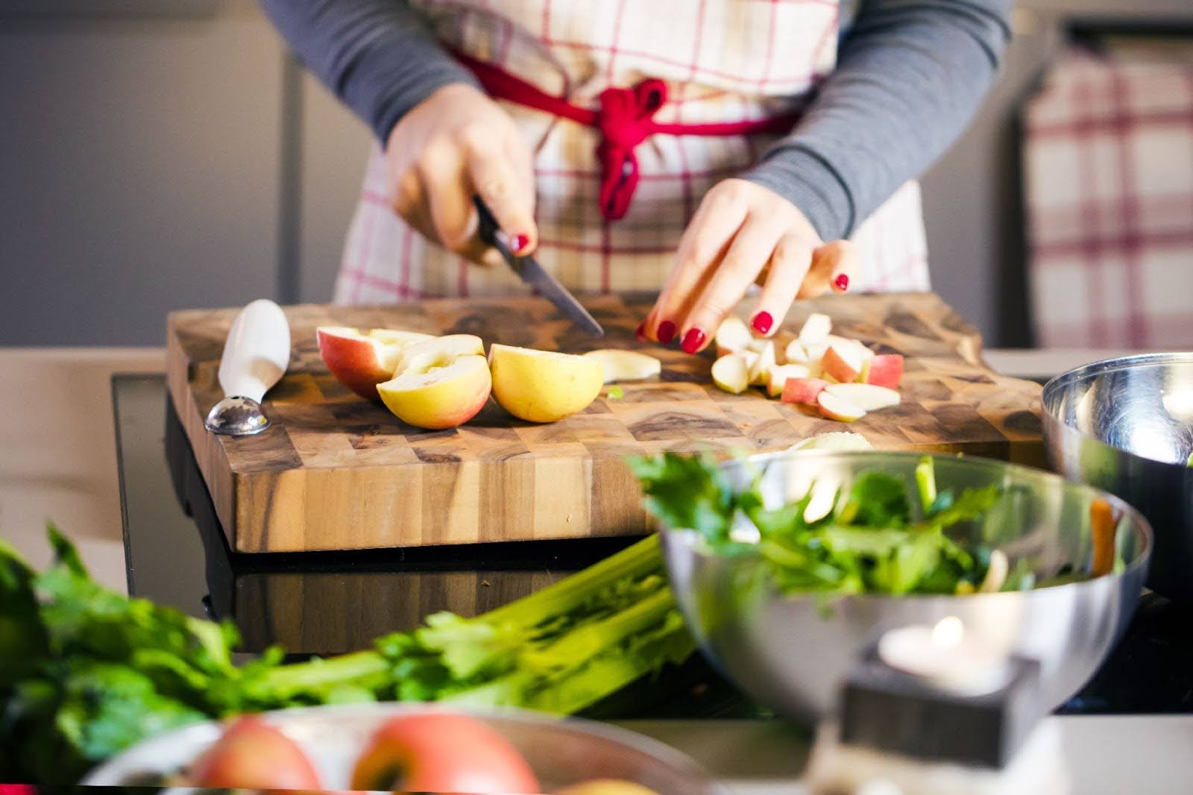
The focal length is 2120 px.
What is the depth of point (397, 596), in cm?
109.0
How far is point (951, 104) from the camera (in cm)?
162.0
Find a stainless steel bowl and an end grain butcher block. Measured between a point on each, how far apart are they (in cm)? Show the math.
Stainless steel bowl: pixel (357, 727), depth ≈ 77.0 cm
End grain butcher block: pixel (562, 461), depth ≈ 117.4 cm
Difference across the image ≈ 10.8 cm
Depth difference = 117.4 − 77.0 = 40.4 cm
Distance = √(difference across the image² + depth difference²) = √(10.8² + 40.4²) = 41.8 cm
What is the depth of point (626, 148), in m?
1.608
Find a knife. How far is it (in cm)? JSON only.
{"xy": [534, 274], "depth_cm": 147.5}
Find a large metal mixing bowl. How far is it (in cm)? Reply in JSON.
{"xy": [848, 624], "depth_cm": 84.7}
